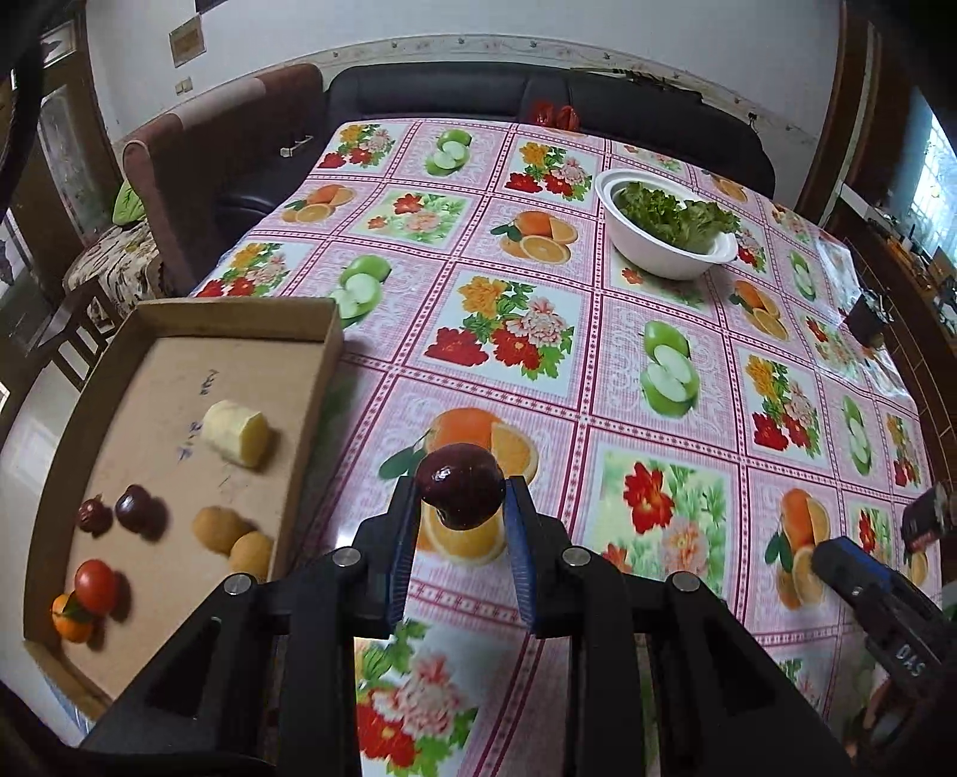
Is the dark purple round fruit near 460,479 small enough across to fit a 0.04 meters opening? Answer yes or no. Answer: Yes.
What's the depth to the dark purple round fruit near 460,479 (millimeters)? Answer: 110
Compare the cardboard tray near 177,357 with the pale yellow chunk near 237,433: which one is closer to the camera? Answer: pale yellow chunk
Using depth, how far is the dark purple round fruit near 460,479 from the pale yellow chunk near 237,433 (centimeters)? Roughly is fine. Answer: 13
